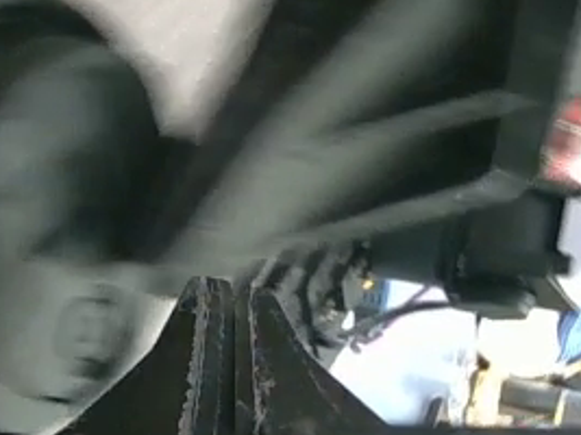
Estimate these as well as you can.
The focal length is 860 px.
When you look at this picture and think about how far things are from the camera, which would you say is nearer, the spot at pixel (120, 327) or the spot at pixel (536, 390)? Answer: the spot at pixel (120, 327)
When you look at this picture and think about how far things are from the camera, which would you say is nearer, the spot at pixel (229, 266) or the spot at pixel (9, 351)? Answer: the spot at pixel (9, 351)
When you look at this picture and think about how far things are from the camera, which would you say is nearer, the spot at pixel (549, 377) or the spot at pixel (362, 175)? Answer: the spot at pixel (362, 175)
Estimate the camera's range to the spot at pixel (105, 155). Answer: 155mm
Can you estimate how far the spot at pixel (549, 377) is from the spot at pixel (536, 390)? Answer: 51mm
